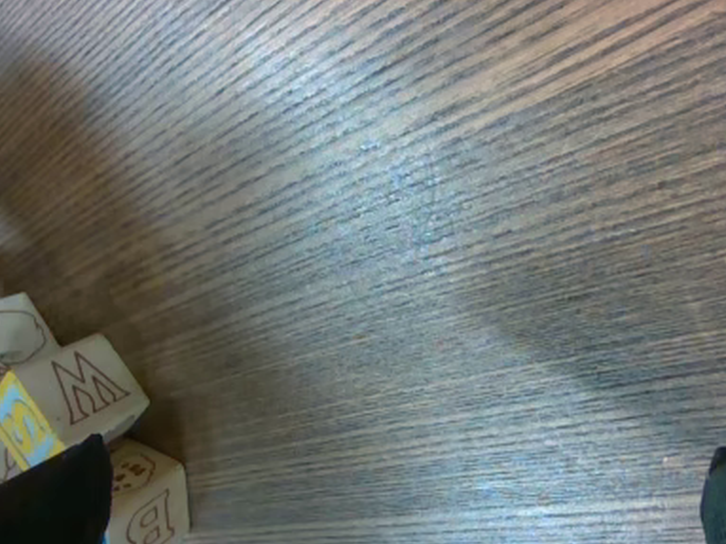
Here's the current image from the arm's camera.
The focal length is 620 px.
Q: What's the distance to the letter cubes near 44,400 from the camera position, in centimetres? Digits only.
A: 18.2
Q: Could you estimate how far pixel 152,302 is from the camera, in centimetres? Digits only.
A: 19.0
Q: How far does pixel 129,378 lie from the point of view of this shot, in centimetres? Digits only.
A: 20.1
